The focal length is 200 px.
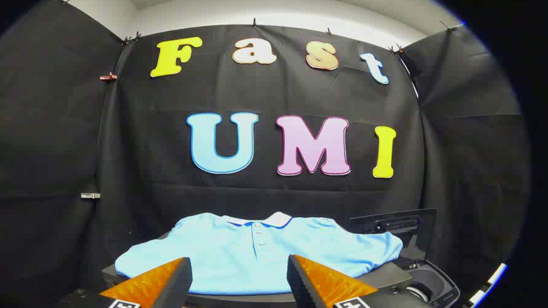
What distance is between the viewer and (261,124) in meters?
0.95

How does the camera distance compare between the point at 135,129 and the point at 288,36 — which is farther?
the point at 288,36

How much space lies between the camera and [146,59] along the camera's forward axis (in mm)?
877

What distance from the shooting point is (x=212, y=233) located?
1.067 ft

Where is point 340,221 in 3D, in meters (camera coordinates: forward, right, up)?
(0.942, 0.352, -0.377)

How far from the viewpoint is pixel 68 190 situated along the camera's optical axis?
1.728ft

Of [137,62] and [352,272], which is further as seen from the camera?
[137,62]

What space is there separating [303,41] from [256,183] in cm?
97.8

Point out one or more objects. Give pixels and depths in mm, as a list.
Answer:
- light-blue shirt (254, 253): 258 mm

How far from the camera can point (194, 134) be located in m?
0.89

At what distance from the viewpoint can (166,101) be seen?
0.88 metres

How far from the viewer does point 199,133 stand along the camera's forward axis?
89.1 centimetres

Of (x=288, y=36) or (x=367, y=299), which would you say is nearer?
(x=367, y=299)

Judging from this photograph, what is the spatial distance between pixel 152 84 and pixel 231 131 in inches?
21.31

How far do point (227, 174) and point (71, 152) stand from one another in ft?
2.53

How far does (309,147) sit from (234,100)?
0.44 metres

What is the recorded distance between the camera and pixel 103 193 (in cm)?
71.8

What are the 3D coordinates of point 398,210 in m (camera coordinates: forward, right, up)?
(0.979, 0.742, -0.336)
